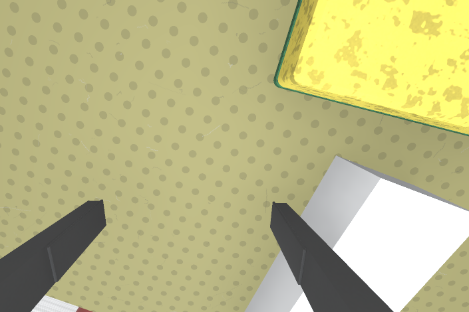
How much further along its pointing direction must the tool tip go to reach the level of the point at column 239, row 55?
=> 0.8 centimetres.
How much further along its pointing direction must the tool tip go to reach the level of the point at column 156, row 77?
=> 1.0 centimetres.
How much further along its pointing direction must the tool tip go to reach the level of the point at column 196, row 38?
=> 0.8 centimetres.
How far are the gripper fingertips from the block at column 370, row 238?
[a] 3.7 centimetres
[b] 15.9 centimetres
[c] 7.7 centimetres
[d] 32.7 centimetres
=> [c]
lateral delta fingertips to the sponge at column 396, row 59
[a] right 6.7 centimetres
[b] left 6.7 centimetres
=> [a]
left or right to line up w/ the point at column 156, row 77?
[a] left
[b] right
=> [a]
